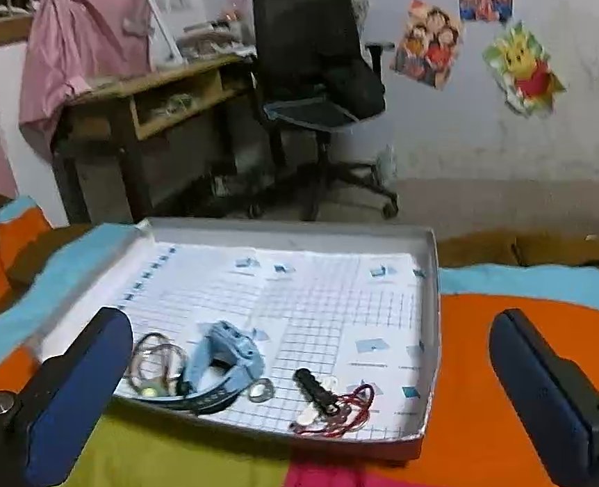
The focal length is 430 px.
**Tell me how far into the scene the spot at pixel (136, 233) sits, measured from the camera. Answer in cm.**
50.1 centimeters, roughly.

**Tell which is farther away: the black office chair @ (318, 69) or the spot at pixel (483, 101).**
the spot at pixel (483, 101)

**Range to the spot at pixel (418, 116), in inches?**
Around 76.3 inches.

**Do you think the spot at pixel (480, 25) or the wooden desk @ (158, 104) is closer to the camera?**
Looks like the wooden desk @ (158, 104).

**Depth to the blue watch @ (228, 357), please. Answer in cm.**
Depth: 32.2 centimeters.

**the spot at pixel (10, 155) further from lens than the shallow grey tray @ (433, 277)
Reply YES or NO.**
YES

